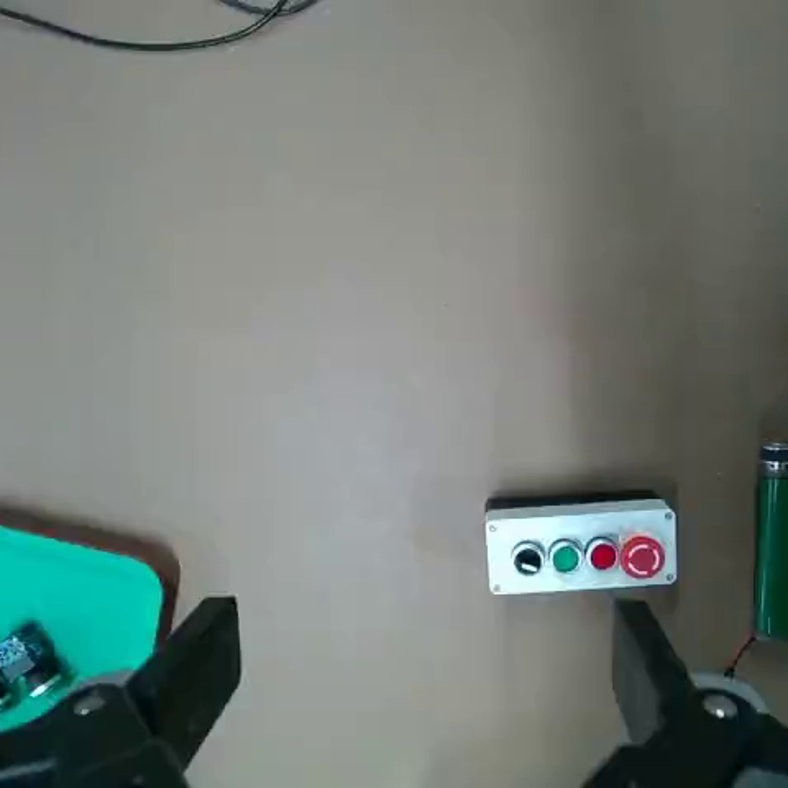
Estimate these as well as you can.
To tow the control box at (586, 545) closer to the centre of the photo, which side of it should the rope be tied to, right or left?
Left
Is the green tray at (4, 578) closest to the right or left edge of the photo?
Left
